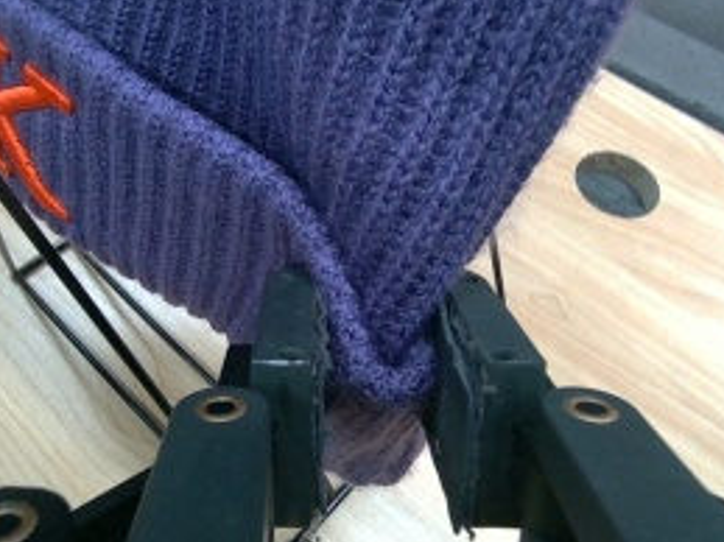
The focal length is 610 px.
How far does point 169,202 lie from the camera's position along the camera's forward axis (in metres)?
0.121

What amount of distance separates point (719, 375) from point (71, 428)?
0.308 m

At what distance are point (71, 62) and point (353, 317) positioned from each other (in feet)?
0.245

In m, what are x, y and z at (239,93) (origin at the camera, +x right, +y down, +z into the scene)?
(-0.025, -0.036, 0.120)

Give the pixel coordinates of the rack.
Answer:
(65,286)

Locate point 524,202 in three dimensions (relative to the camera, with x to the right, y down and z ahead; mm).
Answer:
(91, -39, 352)

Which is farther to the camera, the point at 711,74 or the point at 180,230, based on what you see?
the point at 711,74

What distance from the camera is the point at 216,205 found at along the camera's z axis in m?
0.110

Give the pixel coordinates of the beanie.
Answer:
(289, 65)

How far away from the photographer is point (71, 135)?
5.03 inches

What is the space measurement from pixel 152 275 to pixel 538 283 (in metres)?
0.223

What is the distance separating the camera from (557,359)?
0.996ft

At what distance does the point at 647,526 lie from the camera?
0.053 meters

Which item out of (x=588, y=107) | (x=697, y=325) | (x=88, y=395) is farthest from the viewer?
(x=588, y=107)

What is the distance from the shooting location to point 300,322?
0.082 m

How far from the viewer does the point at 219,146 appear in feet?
0.326

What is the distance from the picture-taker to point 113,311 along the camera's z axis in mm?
290

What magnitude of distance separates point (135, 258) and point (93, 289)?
16.1cm

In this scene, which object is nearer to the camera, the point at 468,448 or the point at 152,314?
the point at 468,448
